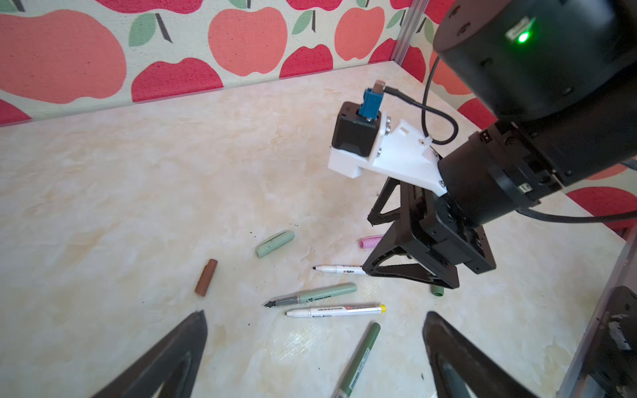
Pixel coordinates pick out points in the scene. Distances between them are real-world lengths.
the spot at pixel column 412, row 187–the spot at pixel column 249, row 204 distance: 25 centimeters
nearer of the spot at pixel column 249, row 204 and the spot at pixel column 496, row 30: the spot at pixel column 496, row 30
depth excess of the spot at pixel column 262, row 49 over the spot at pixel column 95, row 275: 27 centimeters
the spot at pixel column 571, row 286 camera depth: 37 centimeters
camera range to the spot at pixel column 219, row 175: 38 centimeters
